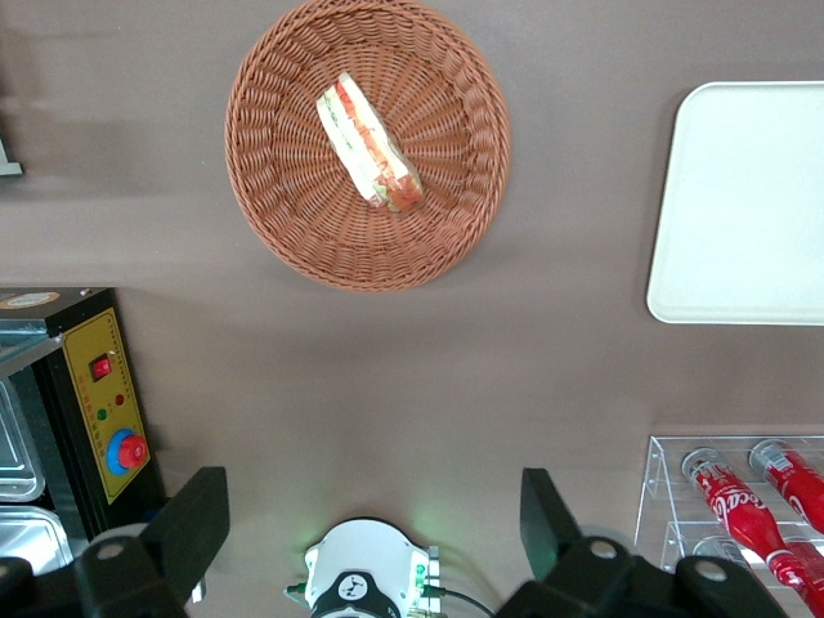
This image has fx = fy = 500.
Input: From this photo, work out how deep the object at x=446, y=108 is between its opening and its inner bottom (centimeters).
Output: ~4.7 centimeters
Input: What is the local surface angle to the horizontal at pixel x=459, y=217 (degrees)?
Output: ~55°
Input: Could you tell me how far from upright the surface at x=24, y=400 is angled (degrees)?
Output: ~82°
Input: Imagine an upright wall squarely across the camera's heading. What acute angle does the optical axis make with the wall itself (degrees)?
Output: ~20°
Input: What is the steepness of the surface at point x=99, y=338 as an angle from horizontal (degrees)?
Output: ~88°
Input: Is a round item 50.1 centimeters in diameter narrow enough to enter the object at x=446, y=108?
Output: no
